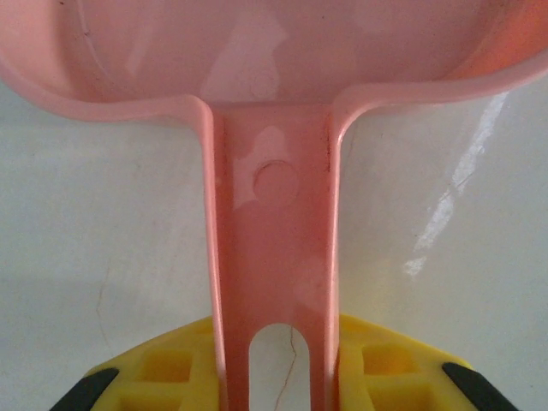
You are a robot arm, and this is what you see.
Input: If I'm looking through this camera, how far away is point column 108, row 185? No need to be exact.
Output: 11 centimeters
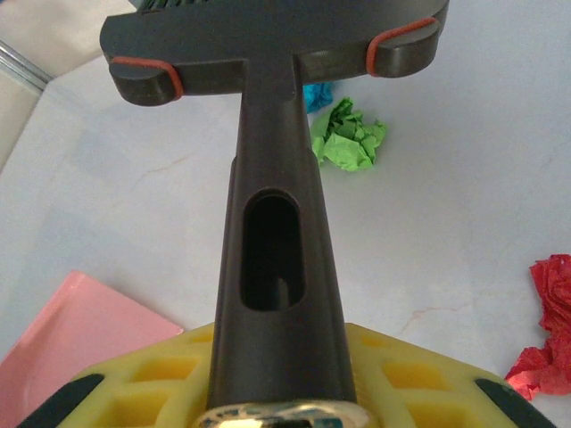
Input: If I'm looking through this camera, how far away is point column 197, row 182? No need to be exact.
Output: 34 centimeters
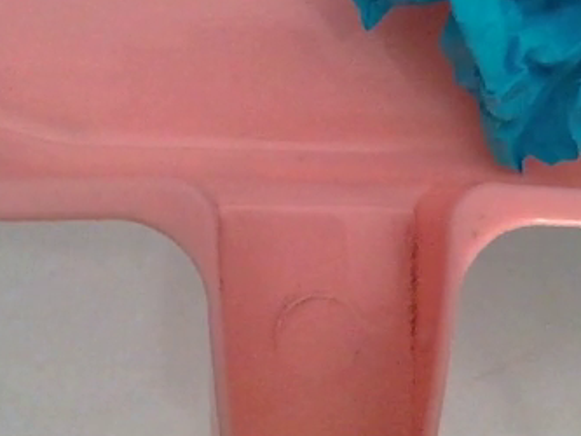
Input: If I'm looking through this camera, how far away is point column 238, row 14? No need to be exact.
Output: 10 centimeters
